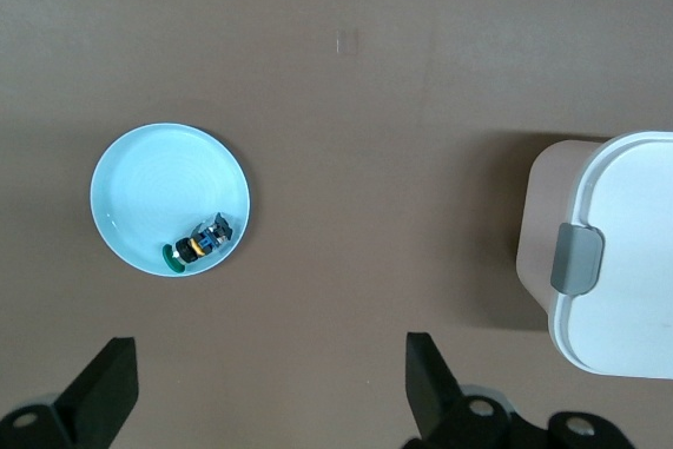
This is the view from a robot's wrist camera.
Measure how far the blue plate at <166, 175> is from the gripper's fingertips.
41.1 cm
